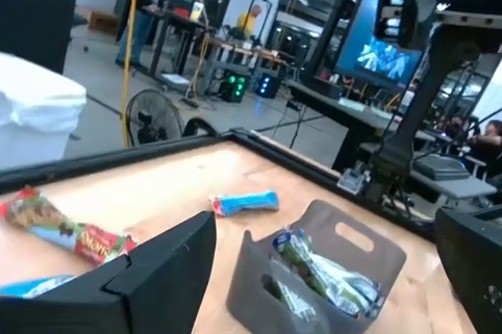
In the gripper's forward direction, the gap from the tips to the red-wrapped granola bar measures 18.9 centimetres.
In the left-right direction, the red-wrapped granola bar is displaced from the claw by 26.5 centimetres left.
